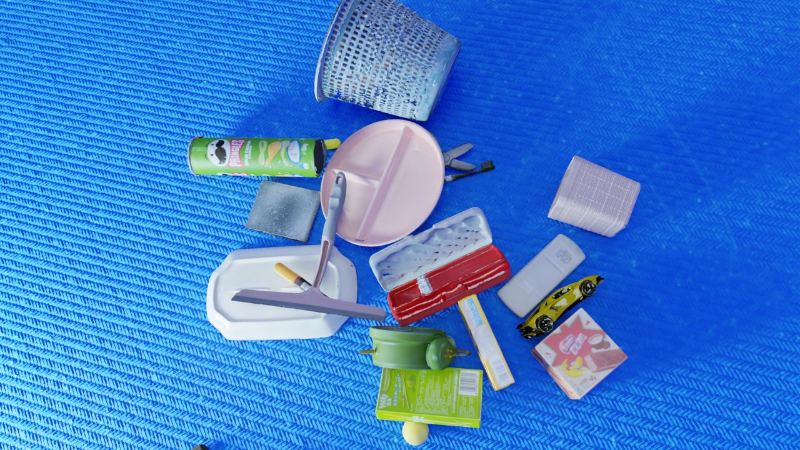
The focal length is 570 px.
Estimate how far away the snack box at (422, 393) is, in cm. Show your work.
Endpoints: (378, 391), (481, 399)
Actual span ≈ 15.7 cm
Span in pixels = √((481 − 378)² + (399 − 391)²) = 103 px
Distance = focal length × actual span / span in pixels = 570 × 15.7 / 103 = 86.9 cm
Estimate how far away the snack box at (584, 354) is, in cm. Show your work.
Endpoints: (551, 377), (604, 331)
Actual span ≈ 10.4 cm
Span in pixels = √((604 − 551)² + (377 − 331)²) = 70 px
Distance = focal length × actual span / span in pixels = 570 × 10.4 / 70 = 84.7 cm
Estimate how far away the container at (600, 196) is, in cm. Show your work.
Endpoints: (559, 185), (631, 215)
Actual span ≈ 12.4 cm
Span in pixels = √((631 − 559)² + (215 − 185)²) = 78 px
Distance = focal length × actual span / span in pixels = 570 × 12.4 / 78 = 90.6 cm
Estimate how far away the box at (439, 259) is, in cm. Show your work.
Endpoints: (381, 288), (492, 237)
Actual span ≈ 19.3 cm
Span in pixels = √((492 − 381)² + (288 − 237)²) = 122 px
Distance = focal length × actual span / span in pixels = 570 × 19.3 / 122 = 90.2 cm
